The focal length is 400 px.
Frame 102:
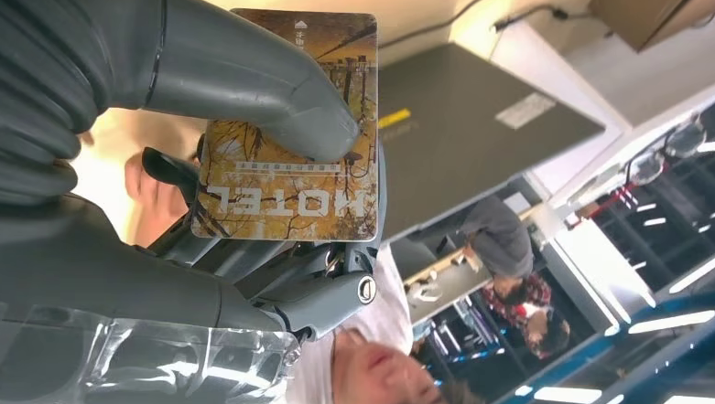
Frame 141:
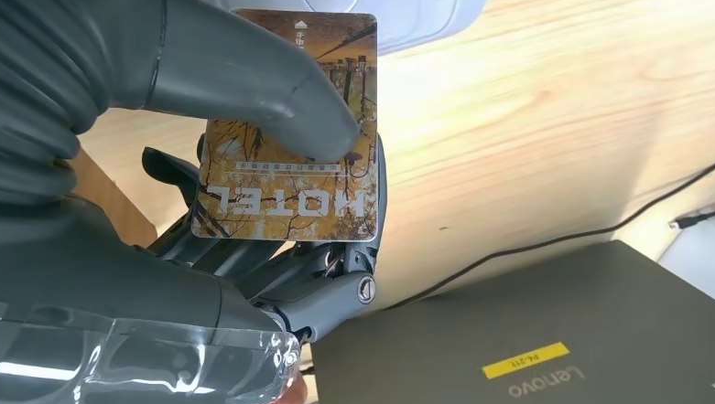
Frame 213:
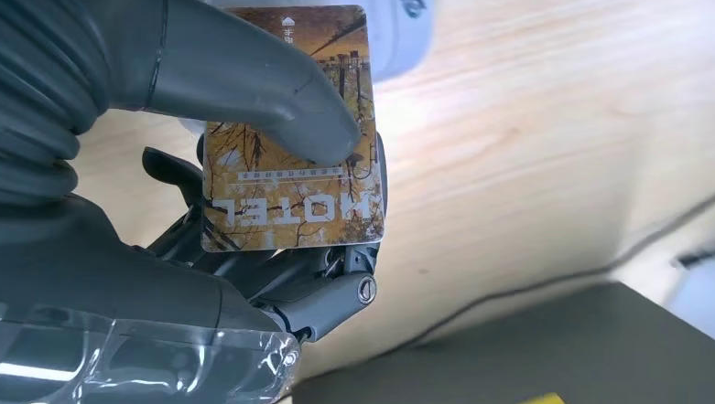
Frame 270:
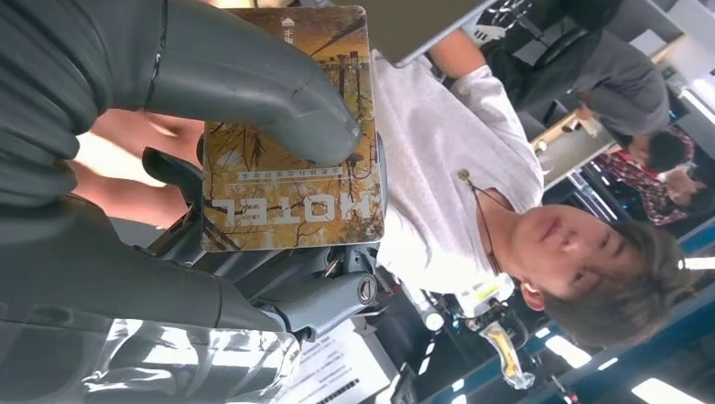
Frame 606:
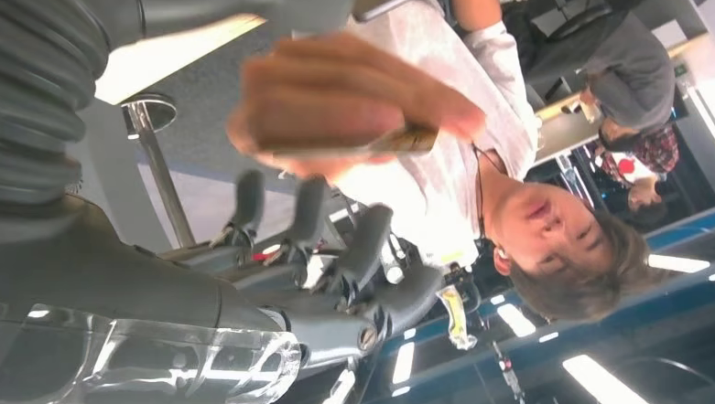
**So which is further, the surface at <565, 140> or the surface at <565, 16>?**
The surface at <565, 140>

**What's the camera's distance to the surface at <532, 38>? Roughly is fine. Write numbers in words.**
Two thousand two hundred twenty-three millimetres

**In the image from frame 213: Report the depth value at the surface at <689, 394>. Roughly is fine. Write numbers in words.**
Two hundred sixty-six millimetres

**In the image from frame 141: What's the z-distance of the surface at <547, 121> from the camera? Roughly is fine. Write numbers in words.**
Two hundred seventy-three millimetres

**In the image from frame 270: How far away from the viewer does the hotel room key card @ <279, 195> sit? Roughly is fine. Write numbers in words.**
One hundred twenty-one millimetres

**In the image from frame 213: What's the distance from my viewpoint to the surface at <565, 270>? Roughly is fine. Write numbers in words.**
Three hundred fifty-two millimetres

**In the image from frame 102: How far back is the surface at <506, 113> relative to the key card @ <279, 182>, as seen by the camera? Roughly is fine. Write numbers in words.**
Two hundred seventy-nine millimetres

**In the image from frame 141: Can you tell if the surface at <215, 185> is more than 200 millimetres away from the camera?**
Nope

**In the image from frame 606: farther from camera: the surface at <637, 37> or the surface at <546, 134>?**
The surface at <546, 134>

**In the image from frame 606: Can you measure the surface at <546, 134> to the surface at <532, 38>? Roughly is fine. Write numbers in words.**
Seven hundred fifty-one millimetres

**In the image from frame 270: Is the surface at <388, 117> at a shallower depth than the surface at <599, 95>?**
Yep

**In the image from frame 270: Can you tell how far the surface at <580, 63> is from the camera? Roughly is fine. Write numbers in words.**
Two thousand one hundred eighteen millimetres

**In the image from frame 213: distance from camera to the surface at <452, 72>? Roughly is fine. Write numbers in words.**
Two hundred twenty millimetres

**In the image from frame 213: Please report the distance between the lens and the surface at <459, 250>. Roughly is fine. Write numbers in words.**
Three hundred three millimetres

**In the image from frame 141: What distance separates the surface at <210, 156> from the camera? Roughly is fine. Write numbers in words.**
One hundred twenty-one millimetres

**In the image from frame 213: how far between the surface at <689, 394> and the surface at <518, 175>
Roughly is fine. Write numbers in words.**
One hundred eighty-four millimetres

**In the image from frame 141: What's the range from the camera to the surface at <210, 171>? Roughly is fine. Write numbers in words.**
One hundred twenty millimetres

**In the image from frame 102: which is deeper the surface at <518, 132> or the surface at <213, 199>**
The surface at <518, 132>

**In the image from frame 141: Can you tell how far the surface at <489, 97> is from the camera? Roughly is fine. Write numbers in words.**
Two hundred forty-seven millimetres

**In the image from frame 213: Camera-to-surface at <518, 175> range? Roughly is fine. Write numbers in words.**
Two hundred seventy-five millimetres

